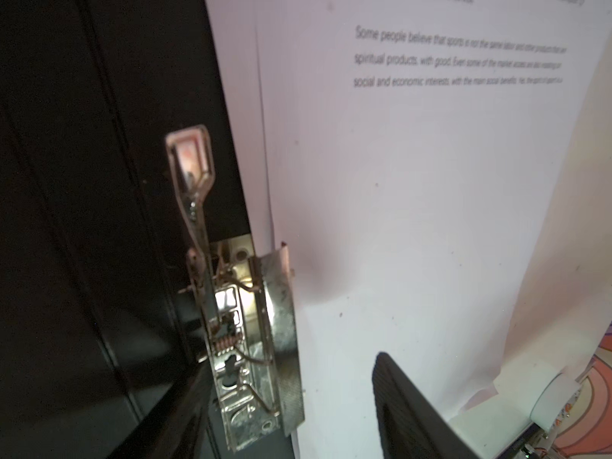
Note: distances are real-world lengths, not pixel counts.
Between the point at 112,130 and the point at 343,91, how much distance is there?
0.068m

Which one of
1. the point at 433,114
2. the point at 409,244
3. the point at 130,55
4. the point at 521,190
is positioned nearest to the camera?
the point at 130,55

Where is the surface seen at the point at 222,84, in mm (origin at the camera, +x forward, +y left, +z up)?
(67, 23, 37)

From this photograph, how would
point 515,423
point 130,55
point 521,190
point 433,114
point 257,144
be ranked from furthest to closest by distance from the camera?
point 515,423, point 521,190, point 433,114, point 257,144, point 130,55

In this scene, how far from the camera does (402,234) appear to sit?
12.2 cm

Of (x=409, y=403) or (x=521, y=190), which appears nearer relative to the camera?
(x=409, y=403)

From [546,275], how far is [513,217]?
5.02 inches

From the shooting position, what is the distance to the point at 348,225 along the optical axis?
4.12 inches

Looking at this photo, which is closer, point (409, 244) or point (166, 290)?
point (166, 290)

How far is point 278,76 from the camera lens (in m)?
0.074

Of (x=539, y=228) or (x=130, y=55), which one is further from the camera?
(x=539, y=228)

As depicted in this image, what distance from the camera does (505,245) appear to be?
0.178 metres

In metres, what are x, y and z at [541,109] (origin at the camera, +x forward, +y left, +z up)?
(0.147, -0.127, 0.061)

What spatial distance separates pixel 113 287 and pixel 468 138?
5.91 inches

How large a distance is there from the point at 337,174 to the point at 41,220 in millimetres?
85

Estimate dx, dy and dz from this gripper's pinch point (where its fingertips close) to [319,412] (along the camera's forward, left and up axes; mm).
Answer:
(46, -15, -43)

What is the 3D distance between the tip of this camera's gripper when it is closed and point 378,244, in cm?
6.3

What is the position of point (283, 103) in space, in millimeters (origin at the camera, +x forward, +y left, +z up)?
(77, 7, 36)

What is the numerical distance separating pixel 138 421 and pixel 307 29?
0.134m

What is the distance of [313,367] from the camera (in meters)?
0.125

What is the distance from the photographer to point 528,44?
0.123m

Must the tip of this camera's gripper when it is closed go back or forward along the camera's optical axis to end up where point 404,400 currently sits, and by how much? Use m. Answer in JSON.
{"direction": "back", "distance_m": 0.022}

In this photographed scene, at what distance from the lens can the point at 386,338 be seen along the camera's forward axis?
0.146 m

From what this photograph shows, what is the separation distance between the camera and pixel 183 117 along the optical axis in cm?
6.5

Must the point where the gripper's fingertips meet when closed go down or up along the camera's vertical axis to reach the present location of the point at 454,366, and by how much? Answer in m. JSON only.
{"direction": "down", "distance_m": 0.048}

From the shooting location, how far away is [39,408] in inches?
2.79

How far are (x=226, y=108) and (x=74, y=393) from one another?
93 mm
